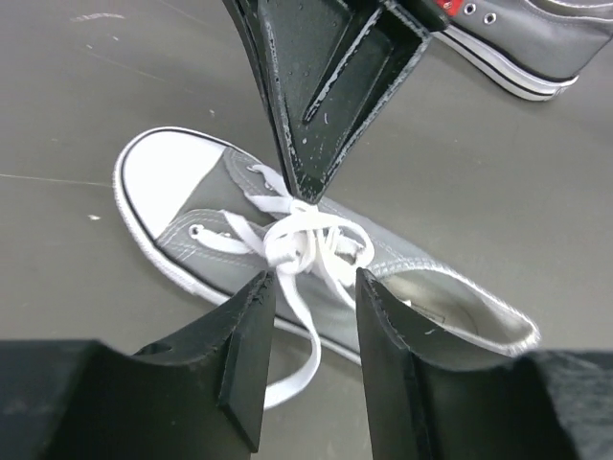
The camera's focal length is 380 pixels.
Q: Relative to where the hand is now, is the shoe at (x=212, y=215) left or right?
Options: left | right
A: left
